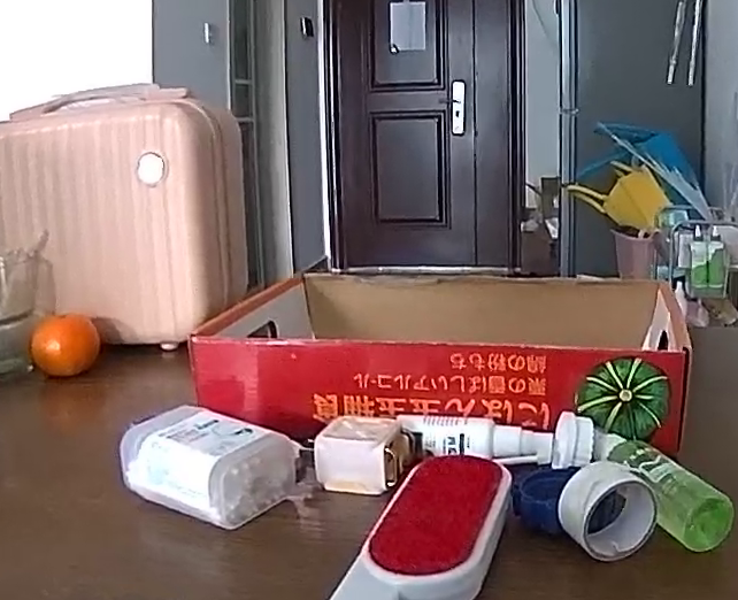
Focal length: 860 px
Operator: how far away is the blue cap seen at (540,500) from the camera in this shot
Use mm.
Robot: about 426 mm
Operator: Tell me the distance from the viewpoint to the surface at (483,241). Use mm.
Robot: about 5219 mm
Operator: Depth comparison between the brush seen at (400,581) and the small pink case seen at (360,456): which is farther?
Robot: the small pink case
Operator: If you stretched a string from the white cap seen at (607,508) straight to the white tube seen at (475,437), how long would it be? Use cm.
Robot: about 12.2 cm
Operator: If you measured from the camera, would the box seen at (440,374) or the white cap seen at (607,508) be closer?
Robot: the white cap
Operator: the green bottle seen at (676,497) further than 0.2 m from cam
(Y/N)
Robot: Y
